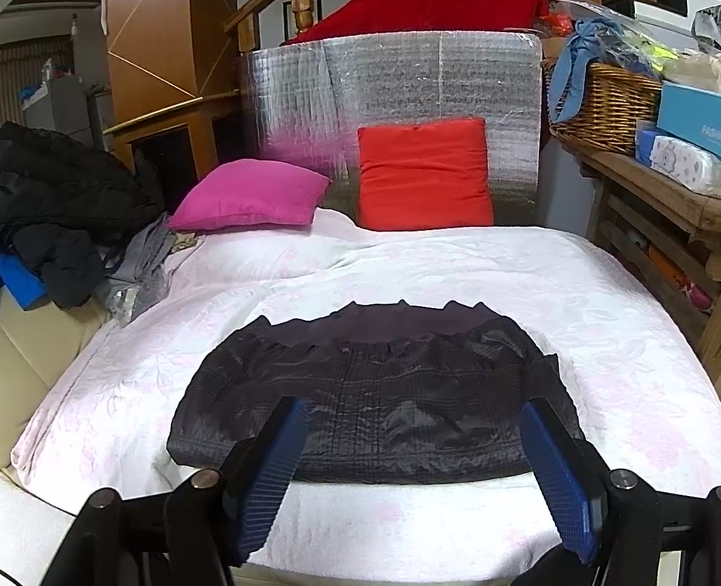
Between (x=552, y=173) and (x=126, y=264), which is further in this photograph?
(x=552, y=173)

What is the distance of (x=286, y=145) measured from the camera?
1298 millimetres

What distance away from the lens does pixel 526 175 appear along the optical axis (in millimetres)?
1199

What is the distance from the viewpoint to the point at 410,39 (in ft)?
3.377

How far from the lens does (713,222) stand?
0.408 meters

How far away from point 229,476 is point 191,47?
50.73 inches

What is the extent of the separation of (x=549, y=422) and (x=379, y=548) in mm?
374

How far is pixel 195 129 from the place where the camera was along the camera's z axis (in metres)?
1.083

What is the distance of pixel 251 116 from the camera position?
1243mm

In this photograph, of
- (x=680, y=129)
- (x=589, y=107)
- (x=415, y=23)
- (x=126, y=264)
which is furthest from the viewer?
(x=415, y=23)

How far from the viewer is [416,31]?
1.014m

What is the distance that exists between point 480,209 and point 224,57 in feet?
3.421

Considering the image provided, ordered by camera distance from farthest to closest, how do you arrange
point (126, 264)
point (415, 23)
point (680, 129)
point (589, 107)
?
point (415, 23) → point (126, 264) → point (589, 107) → point (680, 129)

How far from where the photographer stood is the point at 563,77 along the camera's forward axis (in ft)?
2.303

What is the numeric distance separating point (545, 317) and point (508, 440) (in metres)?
0.337

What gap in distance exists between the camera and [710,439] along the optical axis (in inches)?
14.18

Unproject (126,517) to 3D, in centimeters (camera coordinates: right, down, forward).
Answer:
(-5.8, 5.2, 6.8)

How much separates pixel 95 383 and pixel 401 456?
0.641m

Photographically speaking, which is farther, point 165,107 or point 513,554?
point 165,107

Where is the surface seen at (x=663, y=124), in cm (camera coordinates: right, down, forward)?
(63.5, -37.3, 58.2)

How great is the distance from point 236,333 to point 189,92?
0.865m

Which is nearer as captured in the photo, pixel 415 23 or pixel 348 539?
pixel 348 539

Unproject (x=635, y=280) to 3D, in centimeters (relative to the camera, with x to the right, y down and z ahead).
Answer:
(64.8, -3.3, 74.9)
